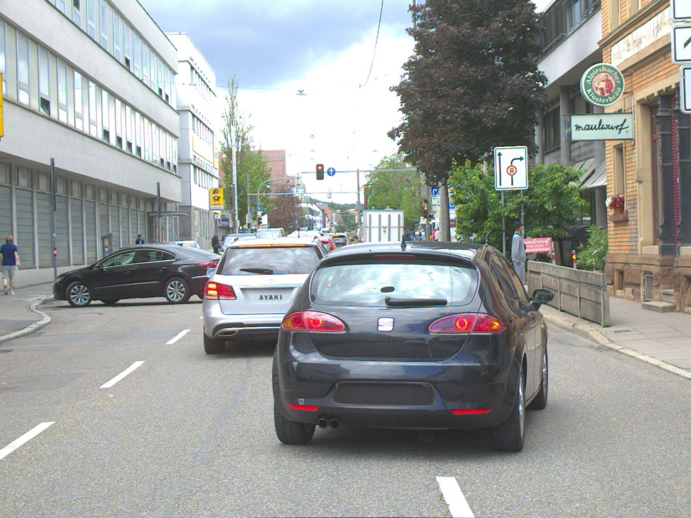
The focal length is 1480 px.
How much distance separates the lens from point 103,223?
2495 inches

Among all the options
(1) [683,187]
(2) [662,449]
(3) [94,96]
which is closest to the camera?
(2) [662,449]

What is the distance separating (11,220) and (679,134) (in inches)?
1025

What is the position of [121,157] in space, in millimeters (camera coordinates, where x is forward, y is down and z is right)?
(62295, -4244, -9421)

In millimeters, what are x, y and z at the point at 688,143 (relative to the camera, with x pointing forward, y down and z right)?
(25224, -1969, 5856)

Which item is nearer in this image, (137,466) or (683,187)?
(137,466)

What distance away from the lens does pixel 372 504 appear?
8411mm

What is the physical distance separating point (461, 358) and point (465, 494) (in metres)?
1.06

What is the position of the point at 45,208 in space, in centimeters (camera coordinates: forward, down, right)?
(5123, -174, -1037)

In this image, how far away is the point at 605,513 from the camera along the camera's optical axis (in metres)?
8.23

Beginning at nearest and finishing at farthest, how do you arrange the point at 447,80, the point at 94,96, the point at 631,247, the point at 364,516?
1. the point at 364,516
2. the point at 631,247
3. the point at 447,80
4. the point at 94,96

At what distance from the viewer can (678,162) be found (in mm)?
25406

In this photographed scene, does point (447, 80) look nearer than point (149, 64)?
Yes

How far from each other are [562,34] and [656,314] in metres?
34.0

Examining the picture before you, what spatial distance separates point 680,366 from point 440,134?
42.7 metres

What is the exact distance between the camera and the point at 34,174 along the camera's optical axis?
49.4 metres

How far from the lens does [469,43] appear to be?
4817cm

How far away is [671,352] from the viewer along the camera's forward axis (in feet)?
60.8

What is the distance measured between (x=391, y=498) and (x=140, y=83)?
61.7 m

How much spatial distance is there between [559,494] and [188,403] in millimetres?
5518

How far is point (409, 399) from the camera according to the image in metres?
9.44

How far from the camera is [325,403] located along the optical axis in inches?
376

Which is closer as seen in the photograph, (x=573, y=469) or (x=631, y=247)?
(x=573, y=469)
